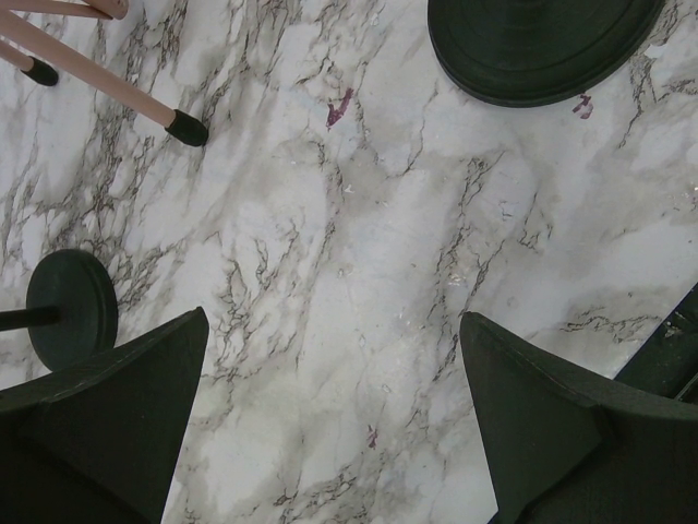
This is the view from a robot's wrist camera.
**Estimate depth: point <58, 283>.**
approximately 37.1 centimetres

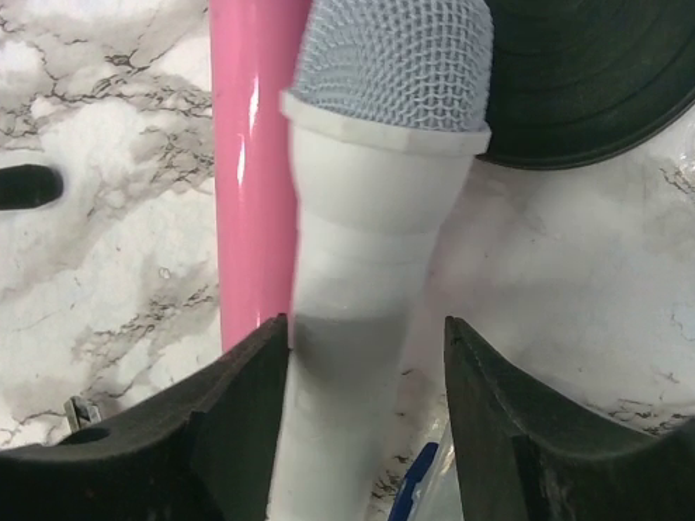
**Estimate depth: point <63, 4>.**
approximately 25.1 centimetres

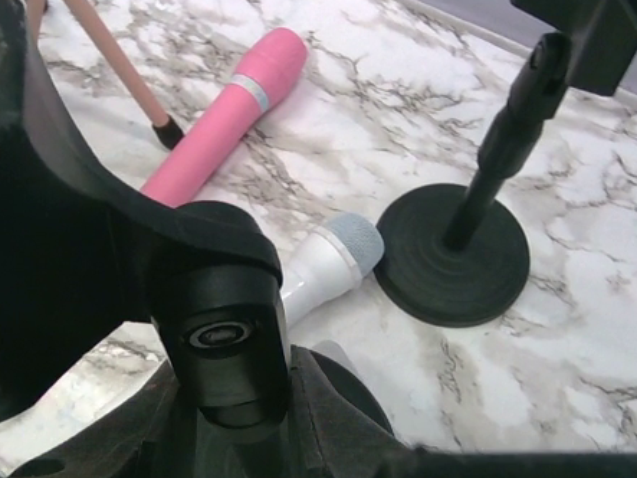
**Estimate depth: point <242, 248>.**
approximately 9.3 centimetres

